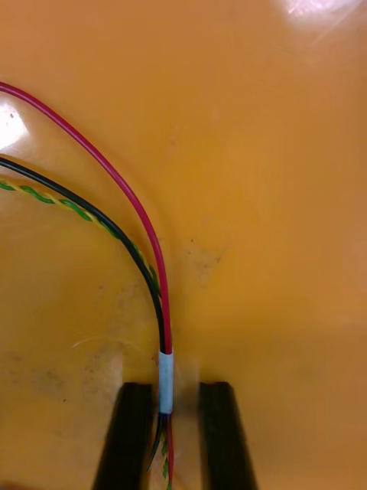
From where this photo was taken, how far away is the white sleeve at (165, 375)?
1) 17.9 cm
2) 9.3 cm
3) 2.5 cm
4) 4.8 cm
2) 9.3 cm
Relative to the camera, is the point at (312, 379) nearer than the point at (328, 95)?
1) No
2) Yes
1) No
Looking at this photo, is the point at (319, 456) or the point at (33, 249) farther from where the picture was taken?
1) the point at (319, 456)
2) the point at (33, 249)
1) the point at (319, 456)
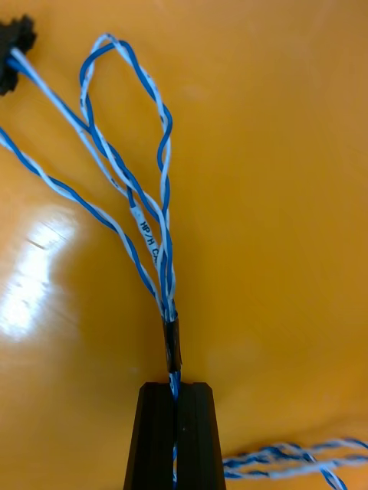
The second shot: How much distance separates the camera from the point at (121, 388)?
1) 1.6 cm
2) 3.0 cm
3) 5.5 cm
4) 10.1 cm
4) 10.1 cm
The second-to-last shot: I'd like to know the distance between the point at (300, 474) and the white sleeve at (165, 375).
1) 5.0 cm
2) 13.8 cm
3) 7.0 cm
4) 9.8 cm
3) 7.0 cm
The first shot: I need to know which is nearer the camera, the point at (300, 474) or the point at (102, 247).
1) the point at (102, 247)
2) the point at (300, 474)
1) the point at (102, 247)
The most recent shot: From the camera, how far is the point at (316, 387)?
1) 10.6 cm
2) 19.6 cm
1) 10.6 cm
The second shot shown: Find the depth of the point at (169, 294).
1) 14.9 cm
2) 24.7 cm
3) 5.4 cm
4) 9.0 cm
4) 9.0 cm
